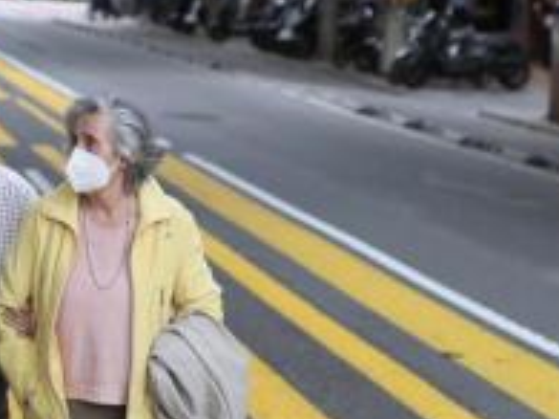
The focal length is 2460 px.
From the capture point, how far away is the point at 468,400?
38.8ft

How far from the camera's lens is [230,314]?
14.4m

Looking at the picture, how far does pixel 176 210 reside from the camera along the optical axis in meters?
6.69

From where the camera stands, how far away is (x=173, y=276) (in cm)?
661

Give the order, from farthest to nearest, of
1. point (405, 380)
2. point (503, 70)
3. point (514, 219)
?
point (503, 70) > point (514, 219) > point (405, 380)

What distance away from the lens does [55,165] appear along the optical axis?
78.3ft

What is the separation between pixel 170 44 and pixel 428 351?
138ft

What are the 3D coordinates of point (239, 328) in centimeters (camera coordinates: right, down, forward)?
(-23, 67, 1390)

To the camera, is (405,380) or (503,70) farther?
(503,70)

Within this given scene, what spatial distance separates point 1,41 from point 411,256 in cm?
3565

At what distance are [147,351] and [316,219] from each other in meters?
13.2

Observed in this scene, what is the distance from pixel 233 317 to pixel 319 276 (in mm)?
1969

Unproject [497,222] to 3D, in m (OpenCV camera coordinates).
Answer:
(1.74, 0.11, 20.04)

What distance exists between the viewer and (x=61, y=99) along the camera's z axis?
3424 centimetres

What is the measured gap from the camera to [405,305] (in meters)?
15.0

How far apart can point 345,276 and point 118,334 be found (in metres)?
9.72

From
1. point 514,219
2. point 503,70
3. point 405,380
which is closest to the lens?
point 405,380

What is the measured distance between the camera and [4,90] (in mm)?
35759

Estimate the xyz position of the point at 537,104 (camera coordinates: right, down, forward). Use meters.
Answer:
(3.84, -1.56, 37.42)

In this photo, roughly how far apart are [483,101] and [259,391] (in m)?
26.1

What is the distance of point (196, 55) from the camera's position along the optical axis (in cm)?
4937
